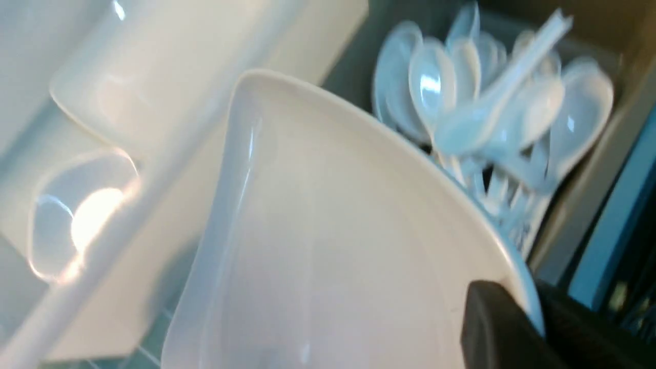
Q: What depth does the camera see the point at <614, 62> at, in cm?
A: 41.8 cm.
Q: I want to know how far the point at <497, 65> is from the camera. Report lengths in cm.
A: It's 39.9 cm away.
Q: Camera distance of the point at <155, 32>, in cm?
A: It's 59.0 cm away.
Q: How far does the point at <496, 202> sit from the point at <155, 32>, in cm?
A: About 47.0 cm apart.
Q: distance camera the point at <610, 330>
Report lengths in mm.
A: About 86 mm.
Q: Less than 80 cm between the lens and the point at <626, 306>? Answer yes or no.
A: Yes.
